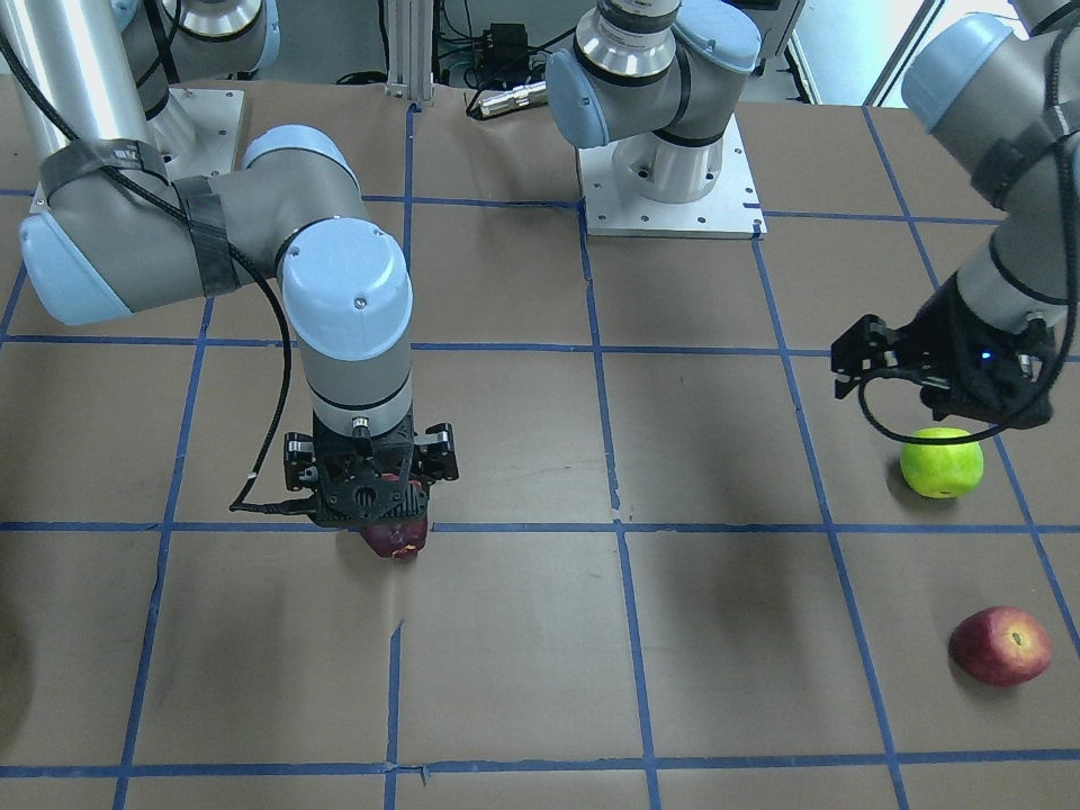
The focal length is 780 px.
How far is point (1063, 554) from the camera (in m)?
0.873
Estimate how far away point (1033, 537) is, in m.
0.879
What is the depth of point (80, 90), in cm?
50.2
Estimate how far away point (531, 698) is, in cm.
77.1
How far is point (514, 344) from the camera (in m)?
0.981
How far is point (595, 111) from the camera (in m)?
0.901
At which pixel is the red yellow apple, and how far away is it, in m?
(1002, 646), 0.758 m
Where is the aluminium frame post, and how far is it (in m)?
(411, 24), 1.089 m
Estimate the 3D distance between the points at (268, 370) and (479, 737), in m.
0.481
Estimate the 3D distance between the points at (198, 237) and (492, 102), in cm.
78.3
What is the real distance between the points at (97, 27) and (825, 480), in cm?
83.3
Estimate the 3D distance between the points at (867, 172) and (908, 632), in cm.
68.5
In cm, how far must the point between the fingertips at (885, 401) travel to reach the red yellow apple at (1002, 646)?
26.8
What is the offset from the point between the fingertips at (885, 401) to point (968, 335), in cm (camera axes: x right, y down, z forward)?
-2.1, -4.7, -15.3
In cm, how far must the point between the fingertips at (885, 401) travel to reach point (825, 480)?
18.8
